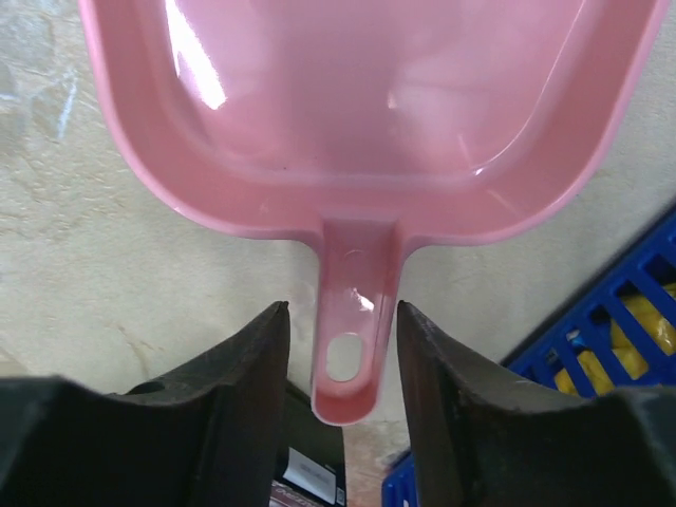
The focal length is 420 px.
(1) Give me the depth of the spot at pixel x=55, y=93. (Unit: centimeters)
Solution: 12.4 centimeters.
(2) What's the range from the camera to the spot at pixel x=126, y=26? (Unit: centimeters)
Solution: Around 10.5 centimeters.
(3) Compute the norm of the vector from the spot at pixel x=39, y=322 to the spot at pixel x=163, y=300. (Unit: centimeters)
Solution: My estimate is 5.7 centimeters.
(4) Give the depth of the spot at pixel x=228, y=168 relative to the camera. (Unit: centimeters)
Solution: Looks like 14.1 centimeters.
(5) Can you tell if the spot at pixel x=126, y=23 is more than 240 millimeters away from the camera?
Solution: no
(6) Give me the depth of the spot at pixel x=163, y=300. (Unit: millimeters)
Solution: It's about 180 millimeters away.
